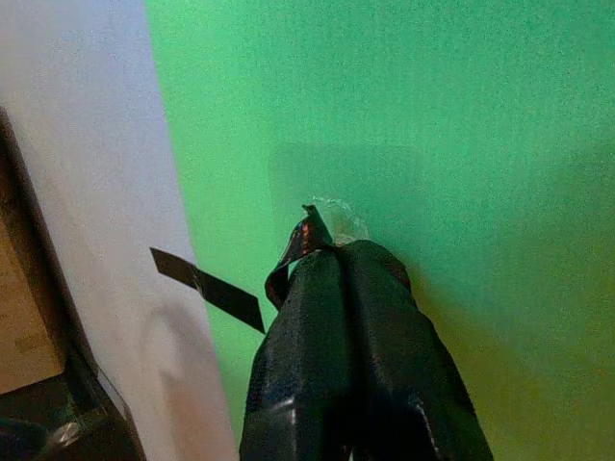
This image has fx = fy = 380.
The distance from the camera to the point at column 391, row 160 is 0.093m.
In camera coordinates, the point at column 409, row 14 has a depth of 0.079m.
The point at column 397, row 16 sits 0.080m from the camera.
The distance from the camera to the point at column 454, row 247 is 0.088m.
In terms of distance to the camera, between the point at column 450, row 302 and the point at column 373, row 324 the larger belongs to the point at column 450, row 302.
From the lens, the point at column 334, row 262 is about 0.082m away.
